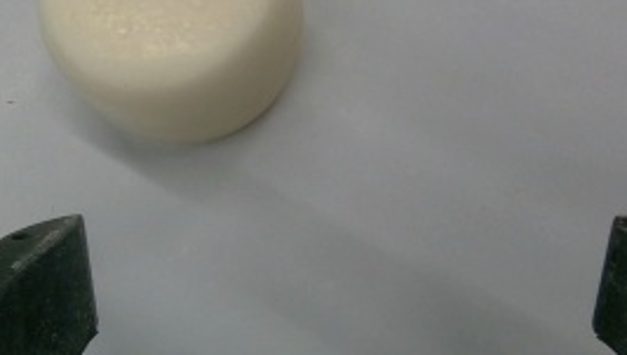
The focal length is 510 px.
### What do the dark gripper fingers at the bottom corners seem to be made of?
Black plastic or rubber

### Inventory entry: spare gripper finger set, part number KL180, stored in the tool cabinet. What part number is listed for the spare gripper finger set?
The part number listed is KL180.

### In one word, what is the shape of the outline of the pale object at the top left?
Round

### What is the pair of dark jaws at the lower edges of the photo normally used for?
They are normally used for gripping and picking up objects.

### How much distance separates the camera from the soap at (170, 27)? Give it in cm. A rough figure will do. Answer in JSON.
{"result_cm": 12}

